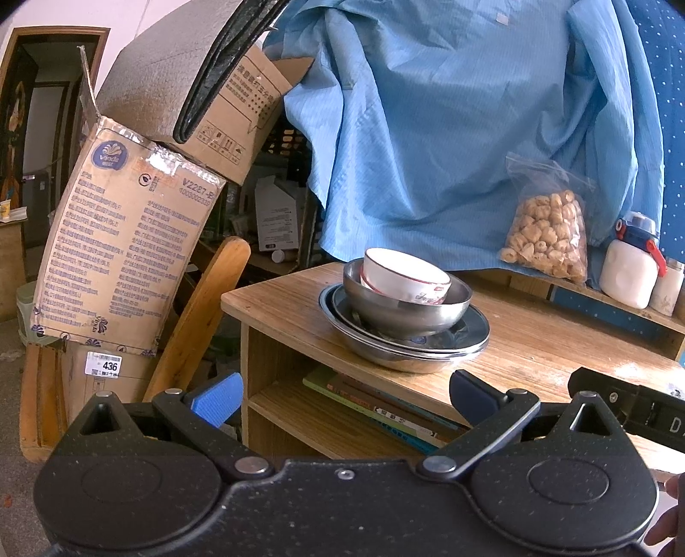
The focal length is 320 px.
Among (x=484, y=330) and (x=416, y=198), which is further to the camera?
(x=416, y=198)

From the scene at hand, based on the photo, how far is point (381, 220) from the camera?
23.30 inches

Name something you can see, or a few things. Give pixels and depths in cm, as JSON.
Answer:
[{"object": "round stainless-steel bowl", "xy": [407, 310], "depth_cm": 26.3}, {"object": "shallow round stainless-steel plates", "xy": [404, 348], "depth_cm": 23.9}]

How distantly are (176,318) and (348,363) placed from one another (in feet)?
1.014

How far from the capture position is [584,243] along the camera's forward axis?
0.433 m

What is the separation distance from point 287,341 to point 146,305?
243mm

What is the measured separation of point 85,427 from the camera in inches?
2.47

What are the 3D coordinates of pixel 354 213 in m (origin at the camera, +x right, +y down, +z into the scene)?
(0.016, -0.146, 0.560)

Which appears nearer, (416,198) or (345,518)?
(345,518)

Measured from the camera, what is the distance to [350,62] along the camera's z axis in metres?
0.432

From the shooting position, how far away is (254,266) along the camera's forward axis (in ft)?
1.927

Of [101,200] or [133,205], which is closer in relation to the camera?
[101,200]

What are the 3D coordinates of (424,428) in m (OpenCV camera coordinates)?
(0.085, 0.145, 0.321)

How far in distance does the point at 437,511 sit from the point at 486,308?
1.512ft

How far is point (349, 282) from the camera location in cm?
28.2

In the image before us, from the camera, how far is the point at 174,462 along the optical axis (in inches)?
2.14

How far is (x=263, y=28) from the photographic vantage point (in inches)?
11.03

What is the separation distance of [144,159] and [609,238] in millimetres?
741
